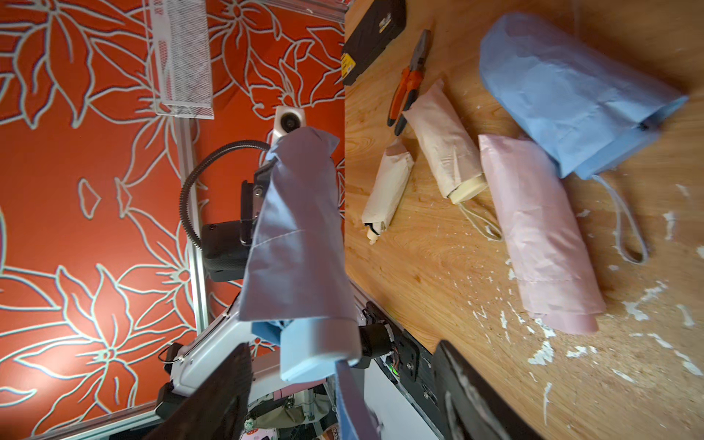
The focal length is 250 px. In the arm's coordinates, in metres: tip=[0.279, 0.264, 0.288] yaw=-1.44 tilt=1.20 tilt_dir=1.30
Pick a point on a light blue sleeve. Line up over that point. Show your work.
Light blue sleeve: pixel (297, 228)
Where the gripper would land: (655, 270)
Error right in the picture ≈ -0.056 m
Error up in the picture ≈ 0.039 m
Picture right, in the arm's axes = (cos(yaw), sin(yaw)) = (cos(-1.44), sin(-1.44)) = (0.130, -0.991)
Picture up, in the arm's axes = (-sin(yaw), cos(yaw)) = (0.991, 0.130)
Move = error right × picture right + error up × picture up = -0.056 × (0.130, -0.991) + 0.039 × (0.991, 0.130) = (0.031, 0.061) m
Target = tip + move = (0.279, 0.264) + (0.031, 0.061) = (0.310, 0.325) m
Length of the move = √(0.031² + 0.061²) = 0.068 m
Lined up already (within 0.02 m)? 0.068 ≥ 0.02, so no
